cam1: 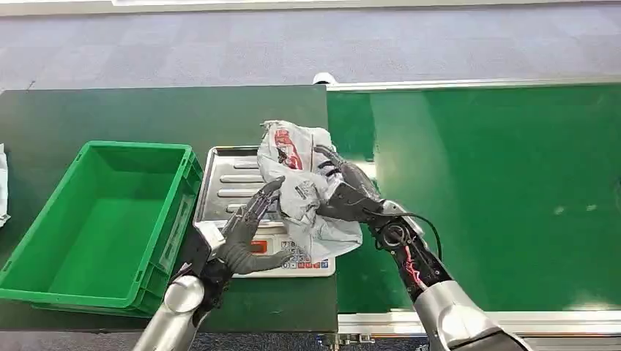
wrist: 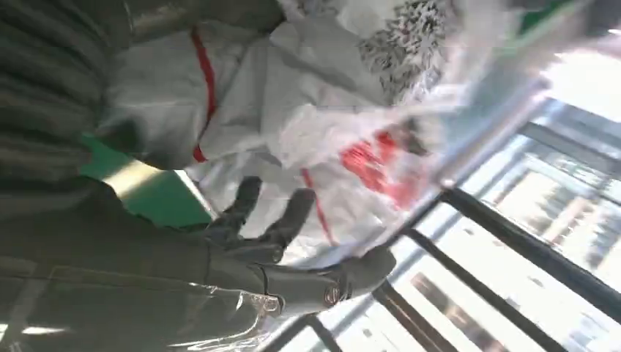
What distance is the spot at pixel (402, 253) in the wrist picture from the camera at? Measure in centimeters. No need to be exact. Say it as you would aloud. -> Two hundred sixty-one centimetres
